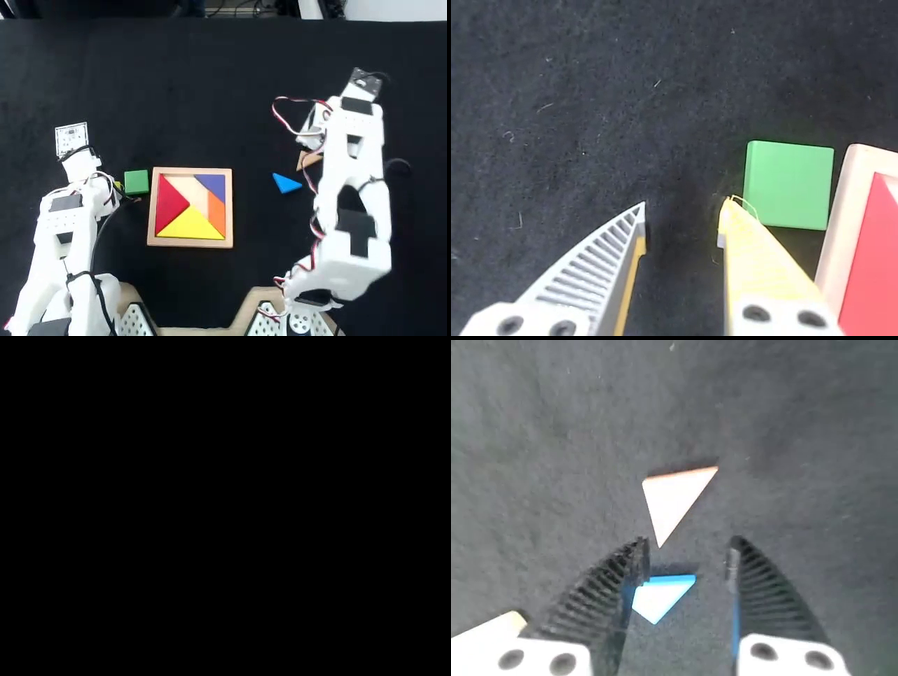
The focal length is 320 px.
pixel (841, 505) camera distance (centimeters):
14.8
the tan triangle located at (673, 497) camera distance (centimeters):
14.9
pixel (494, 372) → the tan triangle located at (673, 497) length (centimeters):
9.9
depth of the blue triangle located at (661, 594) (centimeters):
16.7
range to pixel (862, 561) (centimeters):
15.7
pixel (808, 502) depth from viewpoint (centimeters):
14.9
